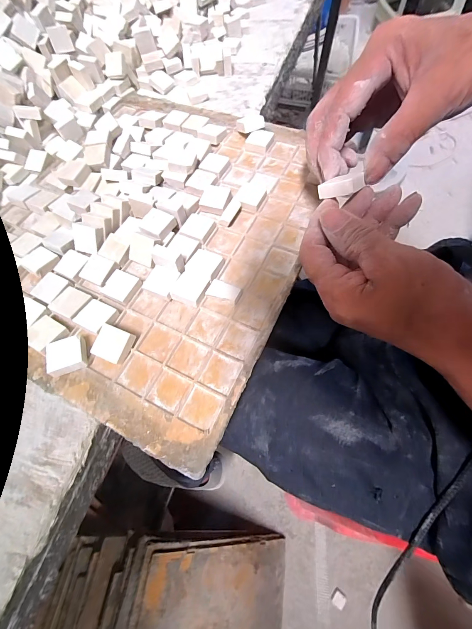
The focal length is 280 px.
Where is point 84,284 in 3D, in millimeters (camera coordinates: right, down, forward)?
(-137, -27, 254)

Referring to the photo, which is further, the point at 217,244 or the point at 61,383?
the point at 217,244

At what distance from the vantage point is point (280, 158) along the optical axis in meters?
0.308

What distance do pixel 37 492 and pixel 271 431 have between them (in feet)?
0.568

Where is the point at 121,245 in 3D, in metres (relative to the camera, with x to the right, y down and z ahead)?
(-0.104, -0.063, 0.255)

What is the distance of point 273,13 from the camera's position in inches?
18.95

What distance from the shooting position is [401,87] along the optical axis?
0.612 feet

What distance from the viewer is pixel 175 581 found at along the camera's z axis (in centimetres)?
49.6

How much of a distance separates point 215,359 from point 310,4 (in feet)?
2.128

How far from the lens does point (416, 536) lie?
221mm

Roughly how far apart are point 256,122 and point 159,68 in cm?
18.8

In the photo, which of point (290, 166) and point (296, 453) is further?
point (290, 166)

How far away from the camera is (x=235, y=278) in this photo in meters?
0.244

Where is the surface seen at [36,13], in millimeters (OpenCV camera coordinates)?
(-250, -377, 351)

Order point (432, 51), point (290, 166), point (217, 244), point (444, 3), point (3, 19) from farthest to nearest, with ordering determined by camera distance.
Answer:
point (444, 3)
point (3, 19)
point (290, 166)
point (217, 244)
point (432, 51)

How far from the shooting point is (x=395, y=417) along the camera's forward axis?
217mm

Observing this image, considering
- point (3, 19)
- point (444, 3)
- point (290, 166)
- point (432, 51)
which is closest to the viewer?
point (432, 51)

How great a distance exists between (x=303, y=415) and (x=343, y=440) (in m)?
0.034

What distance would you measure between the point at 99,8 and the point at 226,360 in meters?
0.511

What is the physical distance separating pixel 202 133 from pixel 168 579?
0.693m

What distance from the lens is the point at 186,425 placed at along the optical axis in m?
0.194

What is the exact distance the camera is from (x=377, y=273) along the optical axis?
158mm

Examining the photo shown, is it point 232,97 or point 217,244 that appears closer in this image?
point 217,244
